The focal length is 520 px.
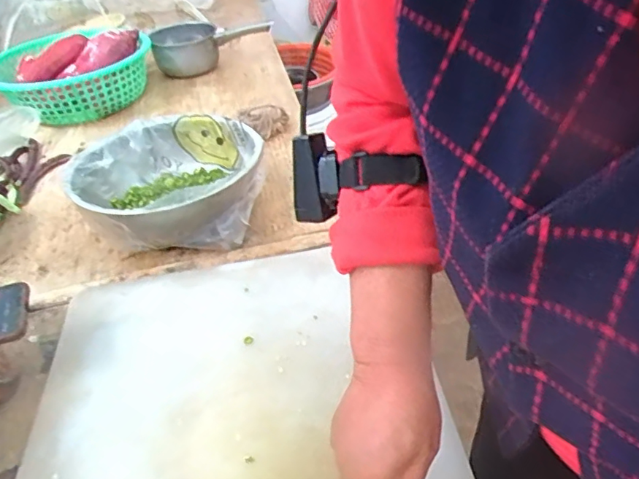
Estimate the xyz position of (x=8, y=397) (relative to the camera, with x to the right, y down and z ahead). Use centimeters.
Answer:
(-32.6, 16.7, 56.3)

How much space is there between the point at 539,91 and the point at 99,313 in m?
0.570

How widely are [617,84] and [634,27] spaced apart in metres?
0.020

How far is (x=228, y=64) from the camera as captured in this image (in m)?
1.314

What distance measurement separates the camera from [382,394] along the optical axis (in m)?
0.354

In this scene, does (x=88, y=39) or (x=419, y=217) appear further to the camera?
(x=88, y=39)

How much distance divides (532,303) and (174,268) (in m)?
0.564

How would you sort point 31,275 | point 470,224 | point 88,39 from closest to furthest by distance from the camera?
point 470,224, point 31,275, point 88,39

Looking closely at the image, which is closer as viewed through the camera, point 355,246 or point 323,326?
point 355,246

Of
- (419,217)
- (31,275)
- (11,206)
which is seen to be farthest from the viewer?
(11,206)

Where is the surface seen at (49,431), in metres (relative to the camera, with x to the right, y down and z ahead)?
(-0.258, 0.184, 0.511)

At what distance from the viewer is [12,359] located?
57.4 cm

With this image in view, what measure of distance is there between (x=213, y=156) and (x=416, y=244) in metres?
0.583

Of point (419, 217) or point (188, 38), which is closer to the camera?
point (419, 217)

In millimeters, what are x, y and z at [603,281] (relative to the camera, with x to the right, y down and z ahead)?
(103, 15, 184)

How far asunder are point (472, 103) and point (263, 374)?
0.397 metres

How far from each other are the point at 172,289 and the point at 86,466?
0.222m

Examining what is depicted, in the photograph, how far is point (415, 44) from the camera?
0.761 ft

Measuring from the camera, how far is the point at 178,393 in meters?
0.541

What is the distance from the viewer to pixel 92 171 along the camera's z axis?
751 mm

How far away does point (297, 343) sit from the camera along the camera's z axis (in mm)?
570

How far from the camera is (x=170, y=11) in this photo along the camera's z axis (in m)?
1.486

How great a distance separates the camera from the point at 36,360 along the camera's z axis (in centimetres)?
60.0
